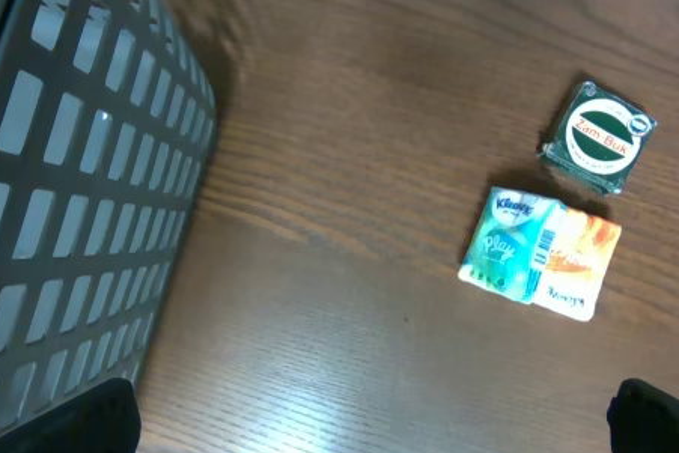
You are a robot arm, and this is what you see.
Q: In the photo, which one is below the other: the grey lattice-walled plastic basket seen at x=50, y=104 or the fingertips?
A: The fingertips appear below the grey lattice-walled plastic basket seen at x=50, y=104 in the photo.
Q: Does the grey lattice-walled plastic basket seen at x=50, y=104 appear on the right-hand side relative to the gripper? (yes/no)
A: no
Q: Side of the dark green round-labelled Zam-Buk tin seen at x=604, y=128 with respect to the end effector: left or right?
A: Confirmed: right.
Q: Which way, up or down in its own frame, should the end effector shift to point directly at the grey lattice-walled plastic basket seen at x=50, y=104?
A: Go up.
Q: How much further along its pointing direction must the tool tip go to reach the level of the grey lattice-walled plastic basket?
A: Roughly 101mm.
